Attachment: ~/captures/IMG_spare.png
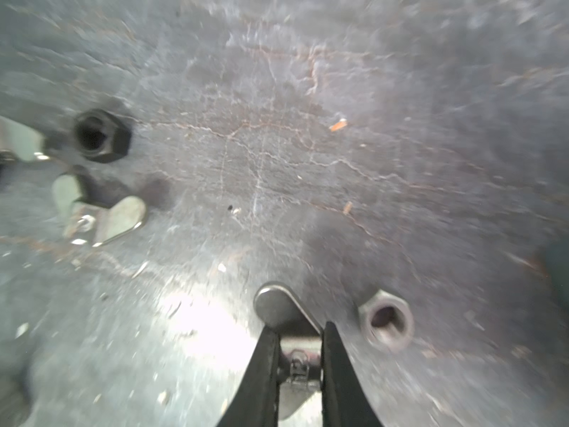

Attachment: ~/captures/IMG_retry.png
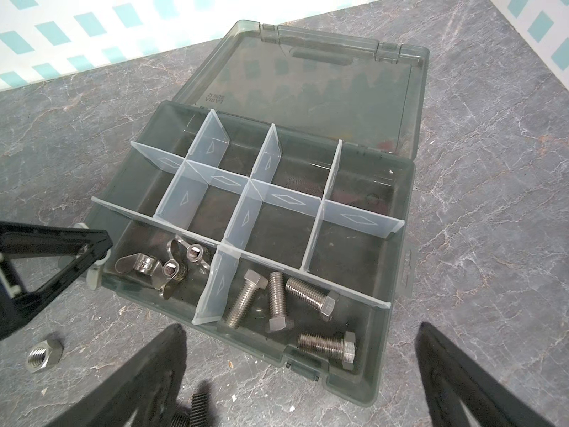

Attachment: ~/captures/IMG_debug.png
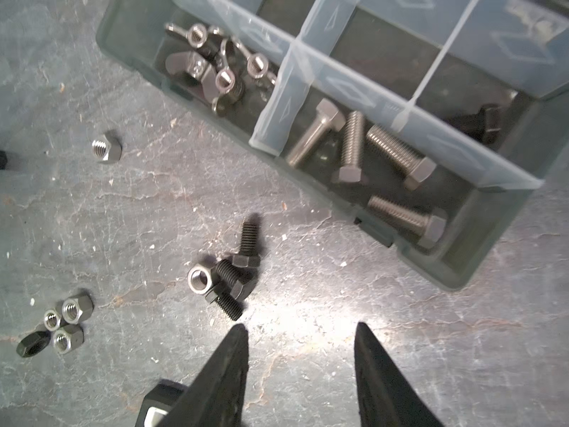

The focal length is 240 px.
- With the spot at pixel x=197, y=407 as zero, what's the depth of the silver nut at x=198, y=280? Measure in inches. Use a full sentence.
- Measured from the camera, the silver nut at x=198, y=280 sits behind the spot at pixel x=197, y=407 by 6.1 inches.
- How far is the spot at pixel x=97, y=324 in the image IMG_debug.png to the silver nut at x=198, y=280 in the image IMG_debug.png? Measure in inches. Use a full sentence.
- Measured point to point, the spot at pixel x=97, y=324 in the image IMG_debug.png and the silver nut at x=198, y=280 in the image IMG_debug.png are 5.4 inches apart.
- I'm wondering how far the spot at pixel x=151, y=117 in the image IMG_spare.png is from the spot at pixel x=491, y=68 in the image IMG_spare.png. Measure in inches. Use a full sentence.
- The segment joining the spot at pixel x=491, y=68 in the image IMG_spare.png and the spot at pixel x=151, y=117 in the image IMG_spare.png has a length of 6.9 inches.
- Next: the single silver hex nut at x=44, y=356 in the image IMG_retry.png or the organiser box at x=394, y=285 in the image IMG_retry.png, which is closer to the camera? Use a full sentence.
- Out of the single silver hex nut at x=44, y=356 in the image IMG_retry.png and the organiser box at x=394, y=285 in the image IMG_retry.png, closest to the camera is the organiser box.
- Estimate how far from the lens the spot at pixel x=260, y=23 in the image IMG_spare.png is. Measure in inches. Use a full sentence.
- In camera coordinates, the spot at pixel x=260, y=23 in the image IMG_spare.png has a depth of 4.7 inches.
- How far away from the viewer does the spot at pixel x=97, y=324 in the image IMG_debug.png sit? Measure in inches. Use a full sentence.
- The depth of the spot at pixel x=97, y=324 in the image IMG_debug.png is 10.5 inches.
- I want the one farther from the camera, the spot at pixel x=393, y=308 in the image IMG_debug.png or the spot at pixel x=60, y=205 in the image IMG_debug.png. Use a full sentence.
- Seen from the camera, of the spot at pixel x=393, y=308 in the image IMG_debug.png and the spot at pixel x=60, y=205 in the image IMG_debug.png the further one is the spot at pixel x=60, y=205 in the image IMG_debug.png.
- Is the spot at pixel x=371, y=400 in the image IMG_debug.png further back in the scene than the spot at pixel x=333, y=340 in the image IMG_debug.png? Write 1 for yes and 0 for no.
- 0
